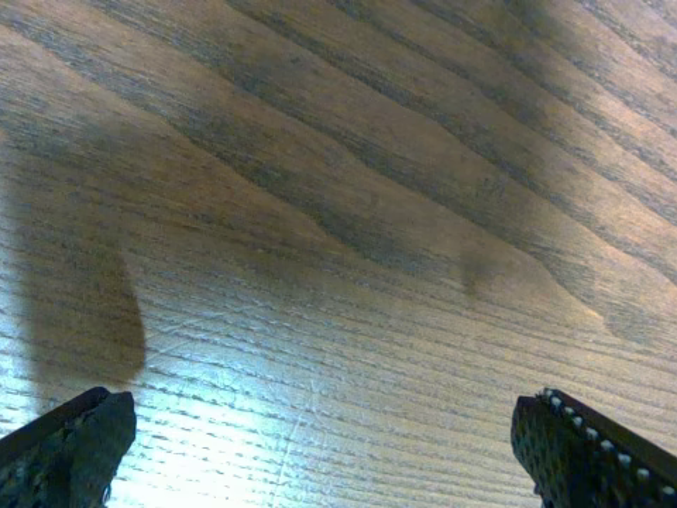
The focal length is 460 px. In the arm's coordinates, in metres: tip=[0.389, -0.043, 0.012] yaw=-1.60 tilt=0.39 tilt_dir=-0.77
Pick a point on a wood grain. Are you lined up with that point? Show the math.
Wood grain: at (326, 219)
Going straight down, the gripper lands at: (301, 373)
Error right in the picture ≈ 0.006 m
Error up in the picture ≈ 0.038 m
Picture right, in the arm's axes = (cos(yaw), sin(yaw)) = (cos(-1.60), sin(-1.60)) = (-0.029, -1.000)
Picture up, in the arm's axes = (-sin(yaw), cos(yaw)) = (1.000, -0.029)
Move = error right × picture right + error up × picture up = 0.006 × (-0.029, -1.000) + 0.038 × (1.000, -0.029) = (0.038, -0.007) m
Goal = tip + move = (0.389, -0.043) + (0.038, -0.007) = (0.427, -0.050) m
Length of the move = √(0.038² + (-0.007)²) = 0.039 m
Lined up (within 0.02 m)? 0.039 ≥ 0.02, so no
